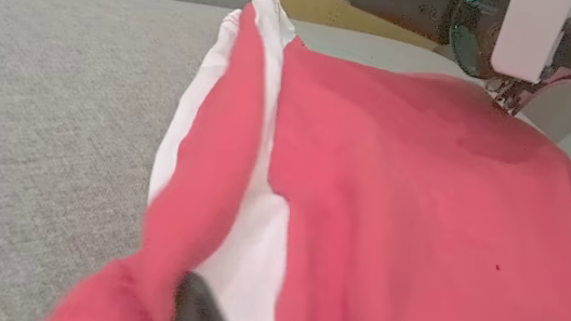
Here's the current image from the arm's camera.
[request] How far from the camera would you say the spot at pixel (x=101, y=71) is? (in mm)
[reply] 225 mm
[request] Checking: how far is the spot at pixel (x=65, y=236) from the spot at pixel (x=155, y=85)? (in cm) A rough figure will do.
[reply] 11 cm
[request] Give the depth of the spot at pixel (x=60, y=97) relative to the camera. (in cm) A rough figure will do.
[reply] 20 cm
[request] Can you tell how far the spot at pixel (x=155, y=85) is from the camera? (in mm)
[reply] 241 mm
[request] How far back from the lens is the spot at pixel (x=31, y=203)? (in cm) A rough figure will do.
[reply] 15 cm
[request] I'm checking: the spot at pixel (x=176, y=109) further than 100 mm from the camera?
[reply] Yes
